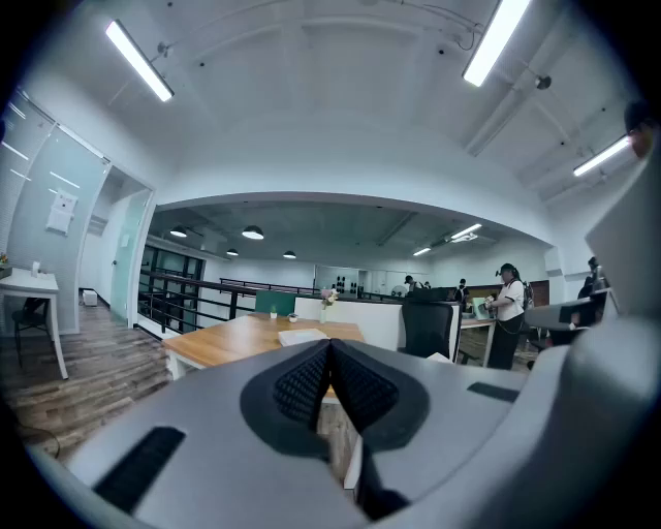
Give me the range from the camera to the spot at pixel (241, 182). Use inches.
69.2 in

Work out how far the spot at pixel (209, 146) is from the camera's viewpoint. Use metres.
1.900 m

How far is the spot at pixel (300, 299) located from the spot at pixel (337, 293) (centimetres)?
38.1 cm

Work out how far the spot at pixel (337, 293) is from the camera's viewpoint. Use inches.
51.5 in

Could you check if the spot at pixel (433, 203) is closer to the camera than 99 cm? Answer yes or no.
no

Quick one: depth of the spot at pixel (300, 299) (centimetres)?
144.5 cm

